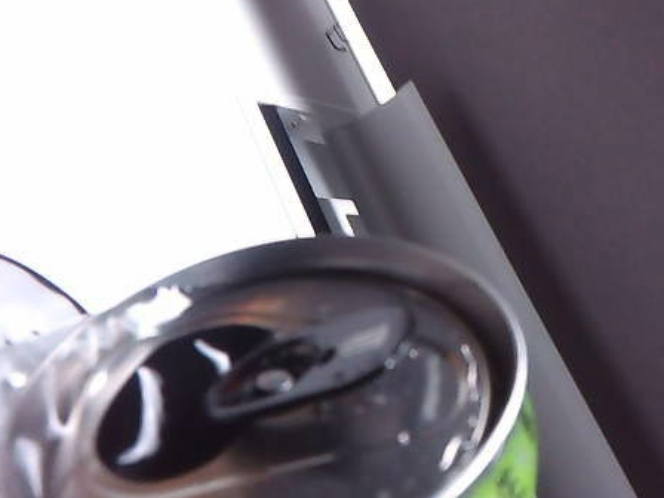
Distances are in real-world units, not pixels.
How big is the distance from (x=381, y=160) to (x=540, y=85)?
114 mm

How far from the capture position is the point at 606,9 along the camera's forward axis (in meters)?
0.394

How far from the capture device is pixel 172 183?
1.065ft

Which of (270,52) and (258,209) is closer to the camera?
(258,209)

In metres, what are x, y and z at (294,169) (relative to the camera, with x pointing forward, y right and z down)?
(0.397, -0.022, -0.046)

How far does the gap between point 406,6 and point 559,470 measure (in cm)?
33.3

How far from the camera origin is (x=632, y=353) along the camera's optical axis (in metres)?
0.379

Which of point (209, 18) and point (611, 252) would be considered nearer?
point (611, 252)

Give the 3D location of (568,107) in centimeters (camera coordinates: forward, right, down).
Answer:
(40.8, 14.6, -8.8)

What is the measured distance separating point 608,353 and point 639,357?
0.059 ft

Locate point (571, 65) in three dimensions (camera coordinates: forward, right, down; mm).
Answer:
(407, 148, -113)

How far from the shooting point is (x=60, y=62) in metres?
0.318

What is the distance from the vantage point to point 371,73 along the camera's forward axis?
0.527m

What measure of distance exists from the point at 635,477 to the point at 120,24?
0.376m

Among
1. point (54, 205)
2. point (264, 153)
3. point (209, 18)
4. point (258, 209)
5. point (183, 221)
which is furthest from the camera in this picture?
point (209, 18)

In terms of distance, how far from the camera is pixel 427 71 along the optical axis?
0.478 m

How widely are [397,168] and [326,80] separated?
0.093 metres

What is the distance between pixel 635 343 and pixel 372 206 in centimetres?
18.0

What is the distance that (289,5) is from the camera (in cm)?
51.6

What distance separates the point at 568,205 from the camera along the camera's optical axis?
1.333 feet

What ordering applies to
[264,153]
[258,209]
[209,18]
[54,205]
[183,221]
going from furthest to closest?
[209,18] → [264,153] → [258,209] → [183,221] → [54,205]

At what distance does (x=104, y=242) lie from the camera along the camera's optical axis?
279 millimetres

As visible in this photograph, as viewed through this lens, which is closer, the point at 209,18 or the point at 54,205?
the point at 54,205
